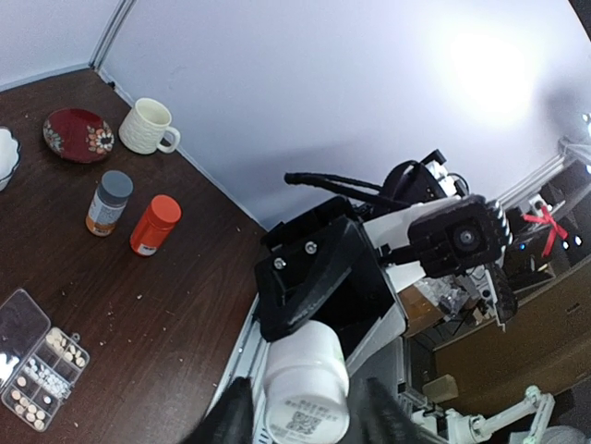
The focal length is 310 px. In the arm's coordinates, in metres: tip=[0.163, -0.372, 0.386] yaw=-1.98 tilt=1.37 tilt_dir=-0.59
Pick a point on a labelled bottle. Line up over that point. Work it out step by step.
Labelled bottle: at (114, 191)
Where the gripper would land: (307, 392)
Error right in the image ≈ -0.135 m
Error up in the image ≈ 0.291 m
Image right, in the arm's axes = (cos(yaw), sin(yaw)) = (cos(-1.98), sin(-1.98)) = (-0.398, -0.917)
Image up, in the arm's axes = (-sin(yaw), cos(yaw)) = (0.917, -0.398)
Move = error right × image right + error up × image up = -0.135 × (-0.398, -0.917) + 0.291 × (0.917, -0.398) = (0.321, 0.008) m
Target = tip + move = (0.163, -0.372) + (0.321, 0.008) = (0.484, -0.364) m
Length of the move = √(0.321² + 0.008²) = 0.321 m
Lined up to begin with (within 0.02 m)? 0.321 ≥ 0.02, so no
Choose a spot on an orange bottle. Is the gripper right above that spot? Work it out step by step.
Orange bottle: at (162, 213)
Where the gripper would land: (307, 392)
Error right in the image ≈ -0.056 m
Error up in the image ≈ 0.312 m
Image right, in the arm's axes = (cos(yaw), sin(yaw)) = (cos(-1.98), sin(-1.98)) = (-0.398, -0.917)
Image up, in the arm's axes = (-sin(yaw), cos(yaw)) = (0.917, -0.398)
Move = error right × image right + error up × image up = -0.056 × (-0.398, -0.917) + 0.312 × (0.917, -0.398) = (0.308, -0.073) m
Target = tip + move = (0.163, -0.372) + (0.308, -0.073) = (0.471, -0.445) m
Length of the move = √(0.308² + (-0.073)²) = 0.317 m
Lined up (within 0.02 m)? 0.317 ≥ 0.02, so no
